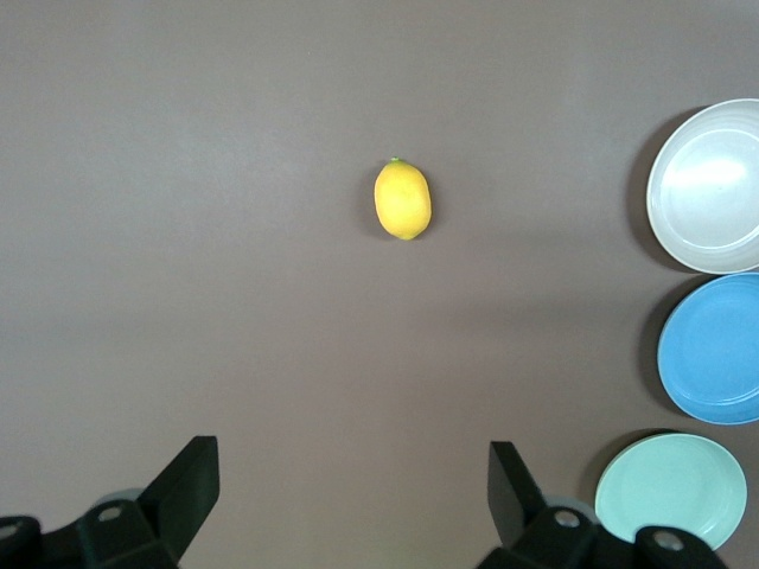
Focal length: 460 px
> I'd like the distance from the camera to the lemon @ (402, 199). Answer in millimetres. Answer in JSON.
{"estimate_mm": 496}
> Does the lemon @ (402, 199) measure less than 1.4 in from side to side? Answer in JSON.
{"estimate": false}
